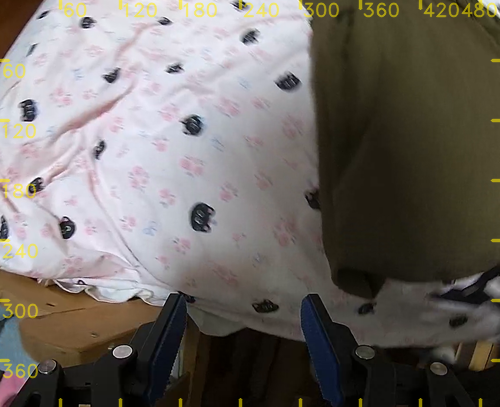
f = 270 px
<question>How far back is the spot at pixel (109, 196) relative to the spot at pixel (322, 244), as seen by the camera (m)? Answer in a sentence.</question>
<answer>It's 0.066 m farther away.</answer>
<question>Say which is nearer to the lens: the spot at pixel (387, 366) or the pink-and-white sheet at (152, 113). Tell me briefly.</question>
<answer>The spot at pixel (387, 366), it seems.</answer>
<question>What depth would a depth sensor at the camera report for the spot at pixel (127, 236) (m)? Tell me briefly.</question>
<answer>Around 0.293 m.</answer>
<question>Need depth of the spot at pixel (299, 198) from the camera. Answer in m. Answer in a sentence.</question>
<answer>I'd say 0.260 m.</answer>
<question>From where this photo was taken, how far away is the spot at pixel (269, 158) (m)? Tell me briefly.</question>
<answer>0.277 m.</answer>
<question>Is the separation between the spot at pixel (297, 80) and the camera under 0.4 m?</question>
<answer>yes</answer>
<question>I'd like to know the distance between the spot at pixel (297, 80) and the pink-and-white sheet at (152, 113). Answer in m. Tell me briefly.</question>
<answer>Looks like 0.193 m.</answer>
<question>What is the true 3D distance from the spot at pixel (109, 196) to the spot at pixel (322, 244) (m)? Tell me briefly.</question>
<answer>roughly 0.265 m</answer>
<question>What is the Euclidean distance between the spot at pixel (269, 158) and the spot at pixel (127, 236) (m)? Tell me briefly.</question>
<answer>Close to 0.188 m.</answer>
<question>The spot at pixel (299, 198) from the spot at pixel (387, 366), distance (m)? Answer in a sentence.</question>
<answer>I'd say 0.205 m.</answer>
